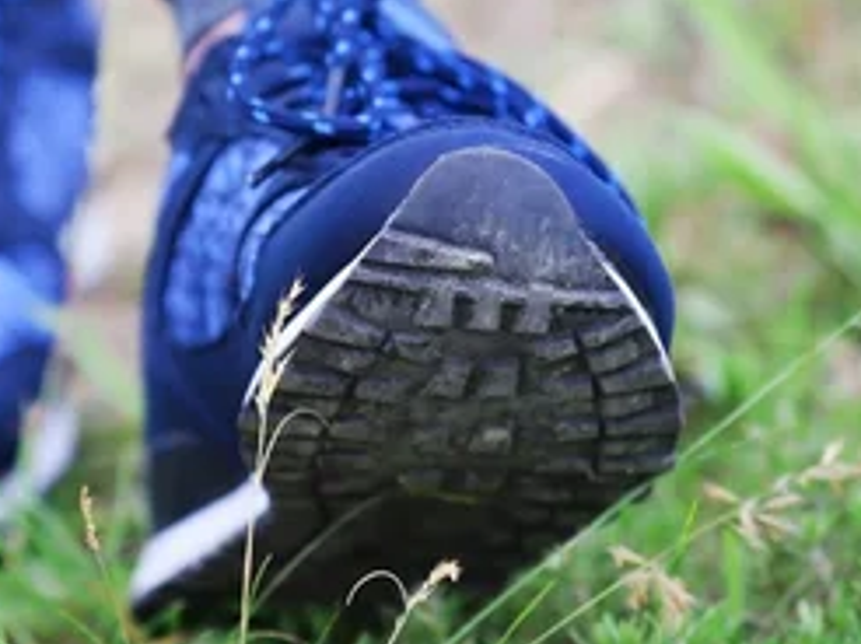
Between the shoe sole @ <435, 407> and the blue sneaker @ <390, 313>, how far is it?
about 1 inch
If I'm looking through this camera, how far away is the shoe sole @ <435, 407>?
about 23 inches
